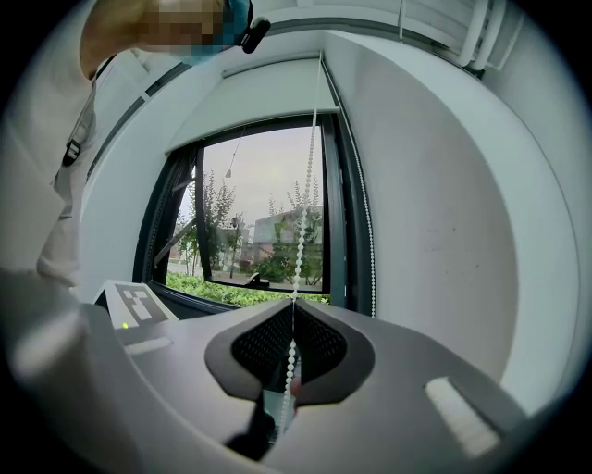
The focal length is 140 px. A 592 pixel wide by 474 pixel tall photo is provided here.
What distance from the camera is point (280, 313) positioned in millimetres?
86

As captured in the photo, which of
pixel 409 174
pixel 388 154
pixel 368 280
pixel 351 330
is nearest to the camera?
pixel 351 330

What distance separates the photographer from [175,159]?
1.558 ft

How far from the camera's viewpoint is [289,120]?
500mm

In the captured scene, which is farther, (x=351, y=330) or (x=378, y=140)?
(x=378, y=140)

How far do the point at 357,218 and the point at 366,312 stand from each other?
0.601ft

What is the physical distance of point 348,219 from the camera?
323 mm

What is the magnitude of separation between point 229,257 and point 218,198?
0.29 metres

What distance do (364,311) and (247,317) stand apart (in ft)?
0.77

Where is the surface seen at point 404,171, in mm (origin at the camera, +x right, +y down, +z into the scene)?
(131, -77, 137)

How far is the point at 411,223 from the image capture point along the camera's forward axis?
0.13 m

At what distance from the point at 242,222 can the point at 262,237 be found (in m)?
0.12

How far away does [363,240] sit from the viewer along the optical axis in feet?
0.84

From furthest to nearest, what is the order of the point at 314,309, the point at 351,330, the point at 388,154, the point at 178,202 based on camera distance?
the point at 178,202, the point at 388,154, the point at 314,309, the point at 351,330

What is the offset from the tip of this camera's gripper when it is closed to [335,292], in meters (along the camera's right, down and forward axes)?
(0.087, 0.067, 0.170)

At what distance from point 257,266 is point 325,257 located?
0.31 m

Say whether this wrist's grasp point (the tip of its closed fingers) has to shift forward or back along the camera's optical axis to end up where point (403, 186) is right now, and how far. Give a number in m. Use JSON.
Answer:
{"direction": "forward", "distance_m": 0.037}

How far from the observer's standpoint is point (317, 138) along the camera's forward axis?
1.690 feet

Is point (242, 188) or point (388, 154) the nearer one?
point (388, 154)

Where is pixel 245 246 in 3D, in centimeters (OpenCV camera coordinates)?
(-24.2, 5.4, 62.8)

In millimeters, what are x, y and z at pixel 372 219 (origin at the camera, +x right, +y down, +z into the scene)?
(152, -31, 263)

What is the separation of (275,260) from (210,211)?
1.335 feet

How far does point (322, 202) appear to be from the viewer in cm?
54.6

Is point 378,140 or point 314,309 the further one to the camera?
point 378,140

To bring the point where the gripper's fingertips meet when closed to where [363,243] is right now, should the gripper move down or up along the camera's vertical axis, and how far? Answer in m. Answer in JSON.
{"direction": "up", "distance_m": 0.038}

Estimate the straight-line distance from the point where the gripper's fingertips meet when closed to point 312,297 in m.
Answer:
0.56

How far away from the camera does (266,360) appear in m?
0.07
